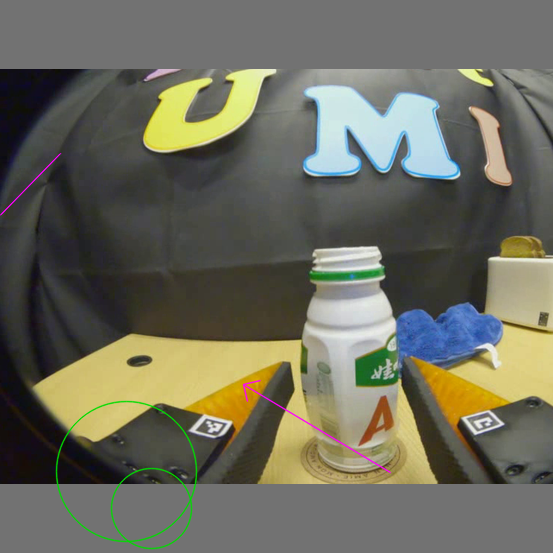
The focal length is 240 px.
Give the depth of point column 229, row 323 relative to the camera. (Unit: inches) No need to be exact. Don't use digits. Twenty inches.
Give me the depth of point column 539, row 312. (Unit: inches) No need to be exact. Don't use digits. Ten inches.
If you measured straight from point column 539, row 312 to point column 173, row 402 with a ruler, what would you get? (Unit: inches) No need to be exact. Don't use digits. Twenty-eight inches.
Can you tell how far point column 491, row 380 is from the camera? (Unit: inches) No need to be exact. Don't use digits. Eight inches.
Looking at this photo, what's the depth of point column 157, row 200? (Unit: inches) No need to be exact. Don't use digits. Nineteen inches.
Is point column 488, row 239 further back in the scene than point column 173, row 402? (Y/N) Y.
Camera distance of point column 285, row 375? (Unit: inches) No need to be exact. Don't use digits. Five inches.
